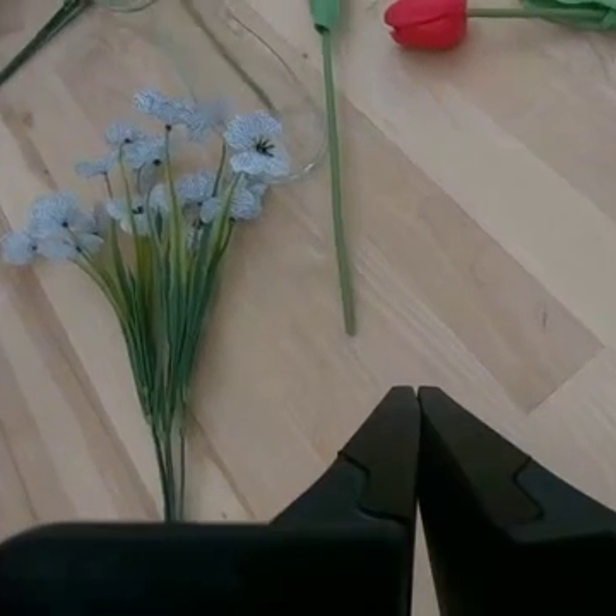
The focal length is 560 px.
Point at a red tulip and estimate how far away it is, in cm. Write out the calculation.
Pixel: (416, 33)
Edge pixels: (389, 24), (466, 24)
Apparent span = 466 - 389 = 77 px
True span ≈ 4.4 cm
Depth = focal length · true span / apparent span = 560 · 4.4 / 77 = 32.0 cm
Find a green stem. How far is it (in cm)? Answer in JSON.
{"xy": [324, 33], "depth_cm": 35.5}
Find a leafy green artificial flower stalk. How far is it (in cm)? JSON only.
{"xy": [149, 245], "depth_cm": 34.6}
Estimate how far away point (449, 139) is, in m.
0.312
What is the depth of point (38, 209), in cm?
35.9
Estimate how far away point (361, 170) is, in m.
0.325
